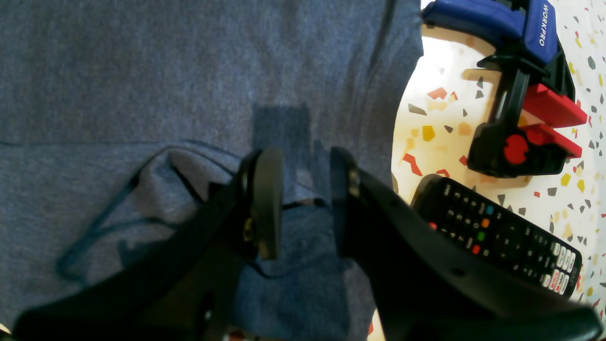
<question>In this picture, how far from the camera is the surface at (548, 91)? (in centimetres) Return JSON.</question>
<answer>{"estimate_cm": 20.1}</answer>
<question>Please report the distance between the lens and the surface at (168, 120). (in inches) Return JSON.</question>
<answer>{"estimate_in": 6.0}</answer>
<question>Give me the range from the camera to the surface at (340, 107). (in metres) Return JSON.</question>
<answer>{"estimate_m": 0.183}</answer>
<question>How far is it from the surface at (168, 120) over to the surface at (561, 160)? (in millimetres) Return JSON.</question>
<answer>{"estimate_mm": 297}</answer>
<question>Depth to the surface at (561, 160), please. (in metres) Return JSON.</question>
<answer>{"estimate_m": 0.210}</answer>
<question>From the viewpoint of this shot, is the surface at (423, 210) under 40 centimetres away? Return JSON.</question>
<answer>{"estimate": true}</answer>
